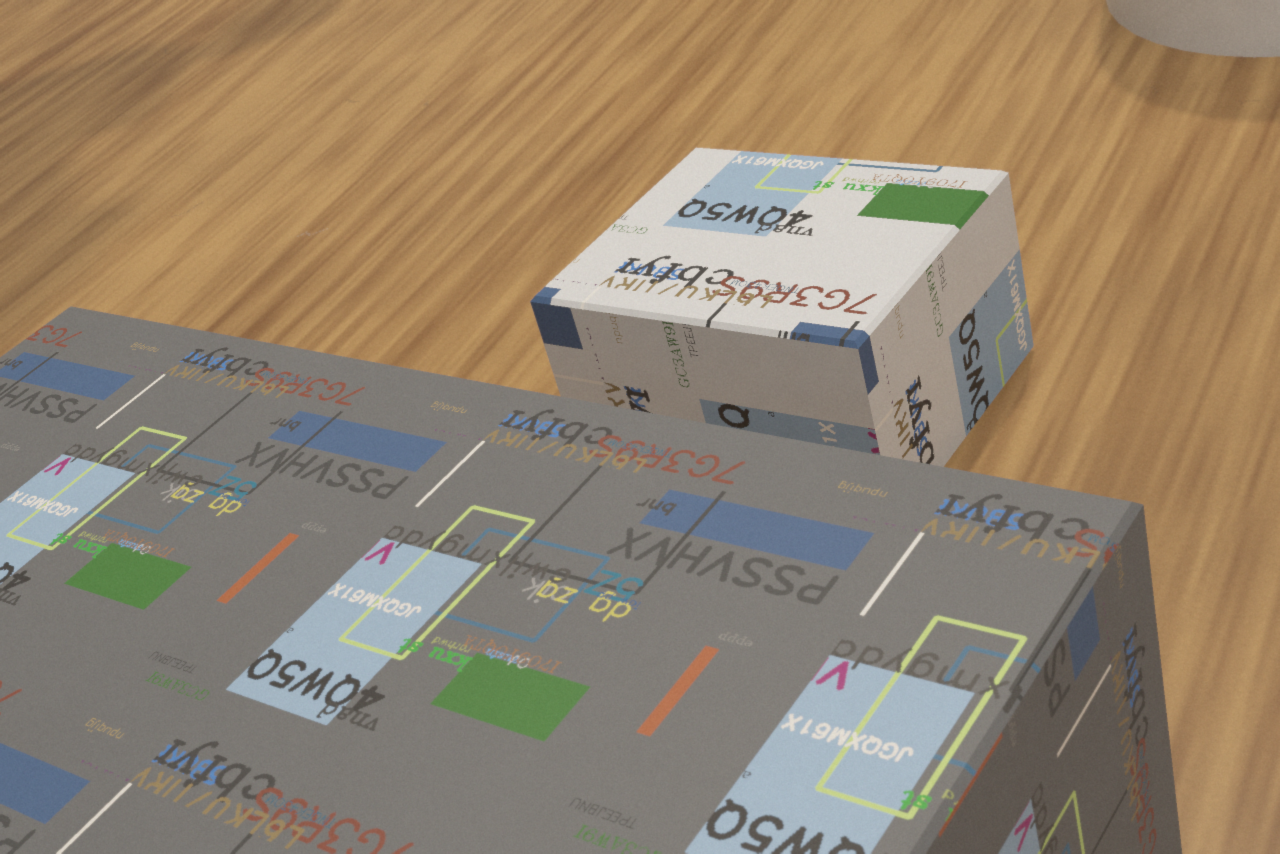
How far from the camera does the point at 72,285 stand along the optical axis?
432 millimetres

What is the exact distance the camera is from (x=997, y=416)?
298 millimetres

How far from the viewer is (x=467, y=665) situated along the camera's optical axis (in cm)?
17.9

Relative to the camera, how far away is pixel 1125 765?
18.3 centimetres

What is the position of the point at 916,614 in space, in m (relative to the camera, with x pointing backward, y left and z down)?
(-0.169, -0.026, 0.018)

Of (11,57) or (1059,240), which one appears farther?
(11,57)

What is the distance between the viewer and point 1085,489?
0.910 feet

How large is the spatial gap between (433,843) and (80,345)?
5.02 inches

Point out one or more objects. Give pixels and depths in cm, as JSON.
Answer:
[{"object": "box", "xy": [800, 301], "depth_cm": 27.4}]

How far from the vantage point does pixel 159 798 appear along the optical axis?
0.174m

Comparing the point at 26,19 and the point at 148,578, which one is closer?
the point at 148,578

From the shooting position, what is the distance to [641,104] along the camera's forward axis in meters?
0.437

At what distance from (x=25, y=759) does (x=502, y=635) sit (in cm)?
5.1

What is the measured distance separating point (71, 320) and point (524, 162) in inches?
6.90

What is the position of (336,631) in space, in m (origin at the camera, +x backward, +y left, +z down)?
(-0.189, 0.032, 0.022)

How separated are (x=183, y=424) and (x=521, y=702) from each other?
0.082 metres

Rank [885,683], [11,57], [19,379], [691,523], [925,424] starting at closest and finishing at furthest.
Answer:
[885,683] < [691,523] < [19,379] < [925,424] < [11,57]

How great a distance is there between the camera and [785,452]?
196mm
